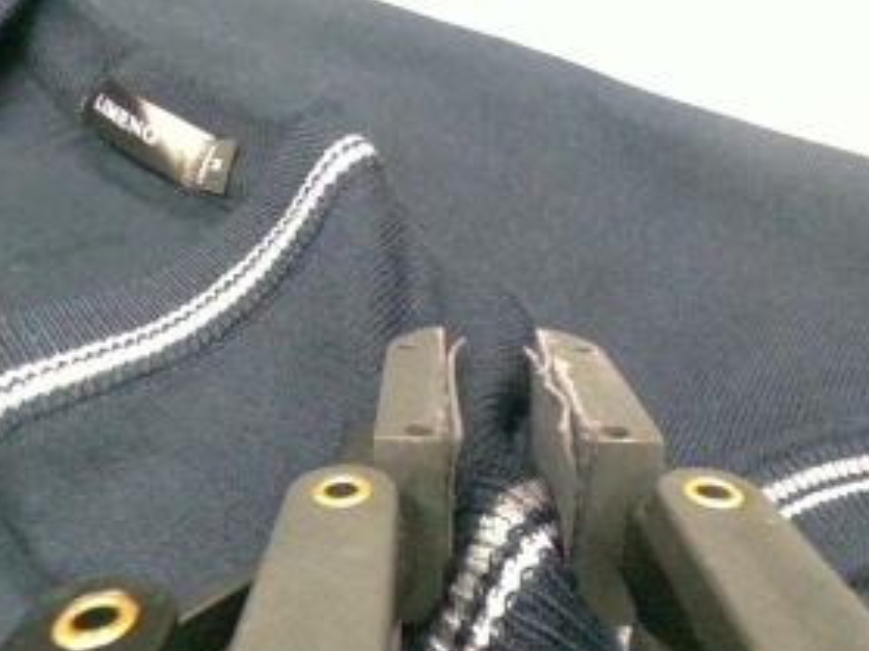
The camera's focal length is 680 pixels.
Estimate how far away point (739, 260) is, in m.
0.18
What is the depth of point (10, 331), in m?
0.13
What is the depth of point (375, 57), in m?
0.24
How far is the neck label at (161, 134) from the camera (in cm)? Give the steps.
Physical size ≈ 1.7 cm
Endpoints: (146, 166), (172, 112)
Apparent size = √((172 - 146)² + (166 - 112)²) = 60 px
Distance from the camera = focal length × physical size / apparent size = 680 × 1.7 / 60 = 19.3 cm
